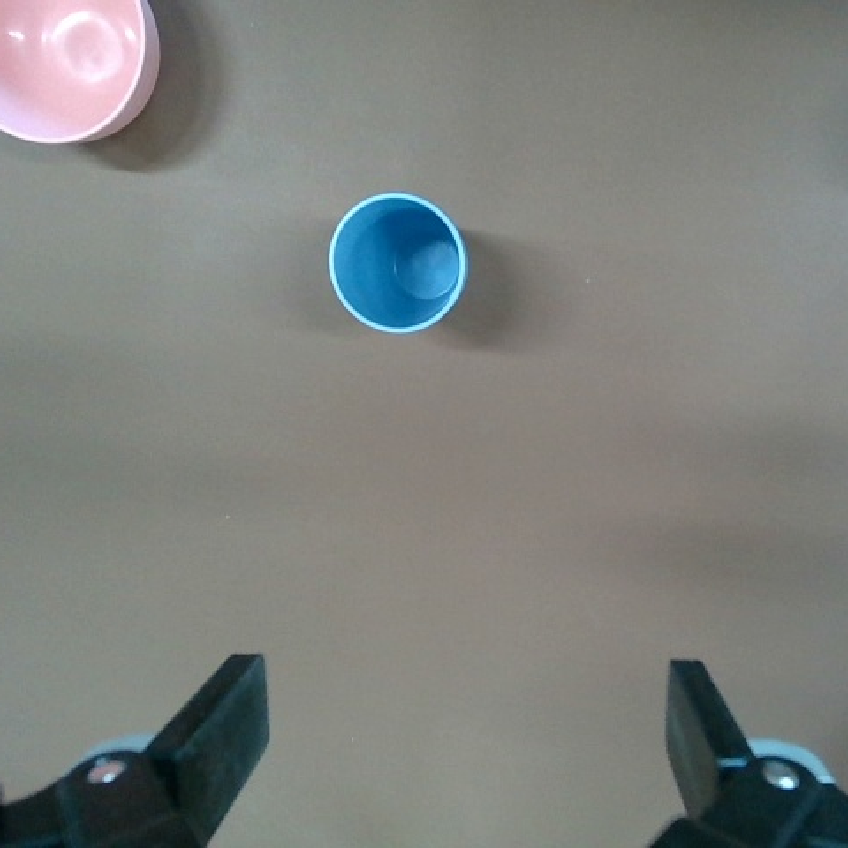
1. Along the approach axis only, how far from the fingertips to the blue cup at pixel (398, 255) (inches)?
About 13.6 inches, forward only.
2. Does pointing the jaws straight at the blue cup at pixel (398, 255) require an upward or a downward shift in the gripper camera image?
Needs to go up.
3. what sideways move puts the gripper in line with the blue cup at pixel (398, 255) (inches)?
It comes to 2.8 inches to the left.
